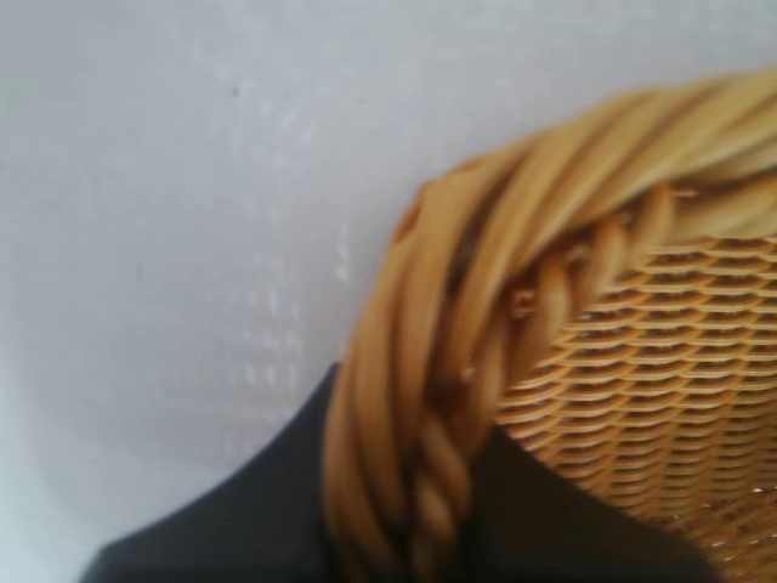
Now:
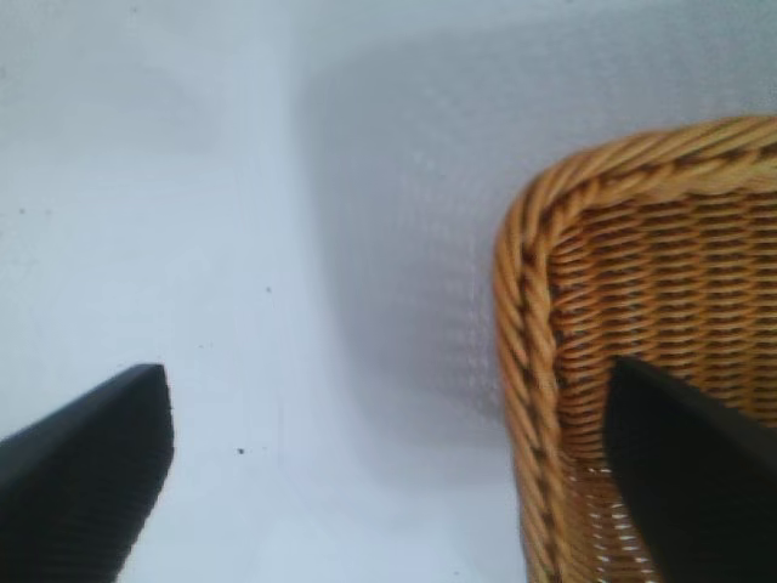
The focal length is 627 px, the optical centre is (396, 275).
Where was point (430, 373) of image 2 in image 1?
[220, 424]
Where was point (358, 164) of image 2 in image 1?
[88, 42]
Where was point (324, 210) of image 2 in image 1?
[12, 128]
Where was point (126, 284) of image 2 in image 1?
out of view
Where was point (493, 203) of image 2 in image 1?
[349, 152]
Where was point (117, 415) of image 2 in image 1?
on the gripper
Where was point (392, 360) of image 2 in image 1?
[153, 404]
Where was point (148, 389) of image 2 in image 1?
on the gripper
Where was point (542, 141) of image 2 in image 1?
[440, 54]
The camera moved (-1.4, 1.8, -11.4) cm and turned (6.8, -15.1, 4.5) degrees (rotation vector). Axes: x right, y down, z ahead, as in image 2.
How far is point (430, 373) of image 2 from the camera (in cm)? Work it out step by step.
Same point in image 1: (220, 424)
Lens distortion: small
Without the rotation = (220, 424) rotated by (-6.8, 15.1, -4.5) degrees = (402, 506)
Disparity in y = 506 - 373 = 133 px
Pixels from centre = 506 - 275 = 231 px
Depth = (focal length · move down - pixels from centre · move ahead) / disparity = (627 · 1.8 - 231 · (-11.4)) / 133 = (1128.6 - (-2633.4)) / 133 = 3762 / 133 = 28.3 cm
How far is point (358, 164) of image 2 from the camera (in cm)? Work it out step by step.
Same point in image 1: (88, 42)
Lens distortion: small
Without the rotation = (88, 42) rotated by (-6.8, 15.1, -4.5) degrees = (268, 155)
Disparity in x = 268 - 358 = -90 px
Pixels from centre = 268 - 396 = -128 px
Depth = (focal length · move right - pixels from centre · move ahead) / disparity = (627 · (-1.4) - (-128) · (-11.4)) / (-90) = (-877.8 - 1459.2) / (-90) = -2337 / (-90) = 26.0 cm
